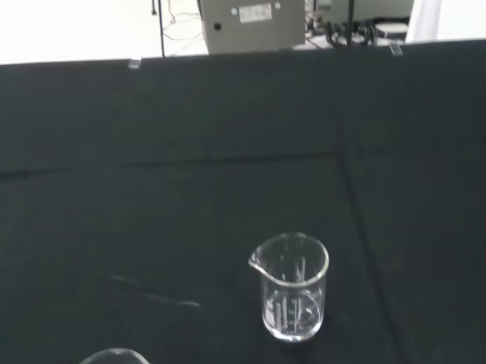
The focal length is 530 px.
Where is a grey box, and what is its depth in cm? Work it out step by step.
Position in the image: (252, 15)
Edges: (203, 17), (304, 17)
Span in the image = 304 - 203 = 101 px
Physical span ≈ 43.8 cm
Depth = focal length · physical span / span in the image = 530 · 43.8 / 101 = 229.8 cm
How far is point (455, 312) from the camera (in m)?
0.573
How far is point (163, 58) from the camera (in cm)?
102.1
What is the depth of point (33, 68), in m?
0.998
